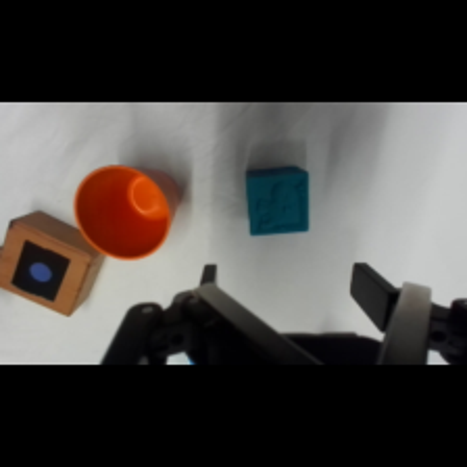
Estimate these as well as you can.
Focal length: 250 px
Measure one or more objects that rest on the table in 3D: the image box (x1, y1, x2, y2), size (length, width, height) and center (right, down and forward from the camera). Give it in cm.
orange cup: [75, 165, 179, 261]; [7.9, 7.7, 8.2]; [-9.0, -2.5, 24.4] cm

